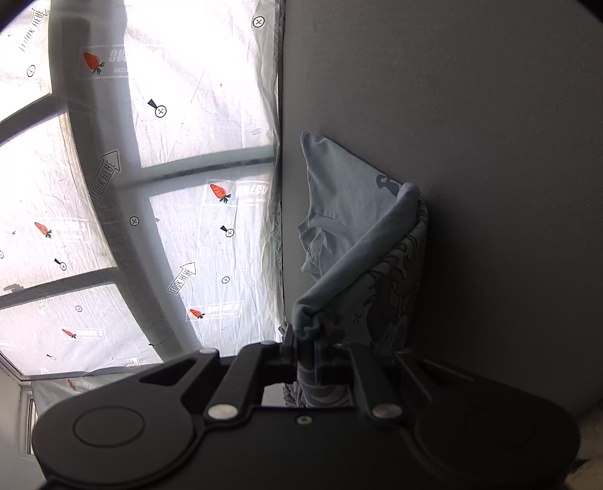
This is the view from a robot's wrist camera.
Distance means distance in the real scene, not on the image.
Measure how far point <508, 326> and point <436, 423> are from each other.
174 millimetres

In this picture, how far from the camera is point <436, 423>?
49 millimetres

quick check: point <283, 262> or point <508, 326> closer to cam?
point <508, 326>

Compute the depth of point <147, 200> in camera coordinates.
619 millimetres

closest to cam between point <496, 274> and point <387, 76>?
point <496, 274>

